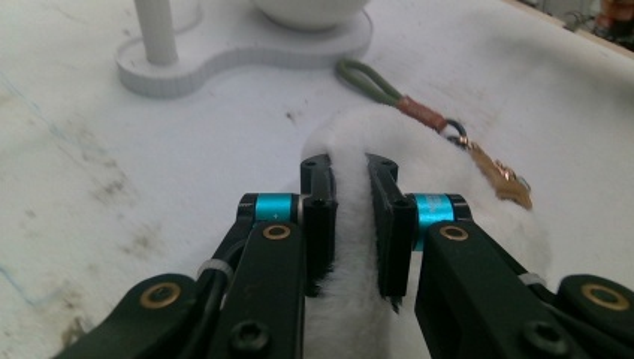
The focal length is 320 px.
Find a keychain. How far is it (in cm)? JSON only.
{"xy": [509, 184], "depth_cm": 22.2}
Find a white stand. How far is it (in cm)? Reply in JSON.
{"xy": [223, 38], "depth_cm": 25.7}
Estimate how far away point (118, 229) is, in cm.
15.1
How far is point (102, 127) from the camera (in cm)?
18.9
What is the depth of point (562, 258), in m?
0.198
